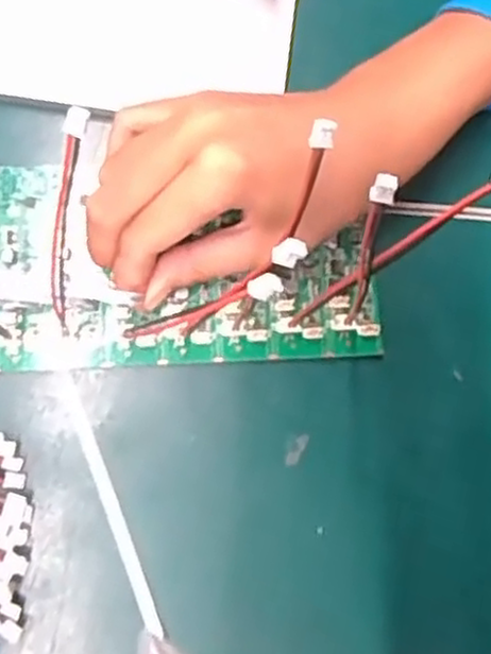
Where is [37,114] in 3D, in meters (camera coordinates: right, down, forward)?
(-0.092, -0.093, 0.319)

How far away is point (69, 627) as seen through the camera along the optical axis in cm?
30.5

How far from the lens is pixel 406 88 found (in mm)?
278

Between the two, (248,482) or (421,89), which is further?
(248,482)

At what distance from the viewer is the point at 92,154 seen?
317mm

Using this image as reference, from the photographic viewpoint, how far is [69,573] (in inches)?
12.12

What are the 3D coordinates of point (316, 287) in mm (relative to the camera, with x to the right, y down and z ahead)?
(28, -17, 317)

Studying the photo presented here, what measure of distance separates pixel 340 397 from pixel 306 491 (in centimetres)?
3.8

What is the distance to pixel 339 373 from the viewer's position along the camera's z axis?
1.048 ft

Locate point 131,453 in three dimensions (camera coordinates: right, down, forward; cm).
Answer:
(-4.6, 4.8, 31.1)

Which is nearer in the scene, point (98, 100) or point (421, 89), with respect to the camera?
point (421, 89)

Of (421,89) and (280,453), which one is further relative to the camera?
(280,453)

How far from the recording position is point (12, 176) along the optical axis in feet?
1.01

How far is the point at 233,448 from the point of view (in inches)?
12.43

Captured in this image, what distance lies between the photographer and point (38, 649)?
11.89 inches

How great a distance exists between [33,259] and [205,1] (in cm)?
13.6

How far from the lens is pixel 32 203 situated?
309mm

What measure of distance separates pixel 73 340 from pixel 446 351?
0.15 meters

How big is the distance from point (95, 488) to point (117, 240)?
10.1 cm

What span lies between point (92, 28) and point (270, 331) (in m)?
0.15

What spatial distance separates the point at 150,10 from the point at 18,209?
4.12 inches
